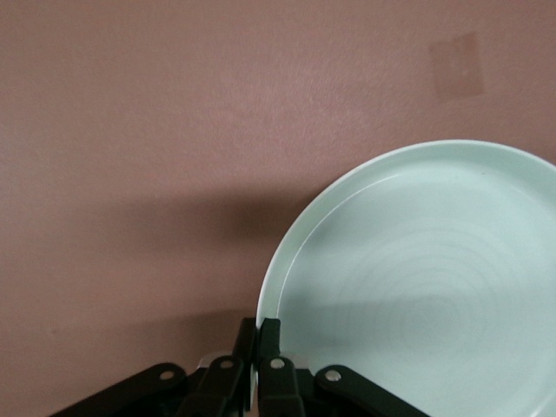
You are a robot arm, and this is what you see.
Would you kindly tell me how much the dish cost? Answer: I can't tell from the photo.
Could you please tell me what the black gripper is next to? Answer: The black gripper is at the edge of a pale green plate.
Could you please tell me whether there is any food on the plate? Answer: No, the plate is empty.
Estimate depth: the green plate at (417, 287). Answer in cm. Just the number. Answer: 17.0
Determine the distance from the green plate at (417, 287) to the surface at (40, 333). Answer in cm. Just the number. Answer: 20.4
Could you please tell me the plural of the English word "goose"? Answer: It's "geese".
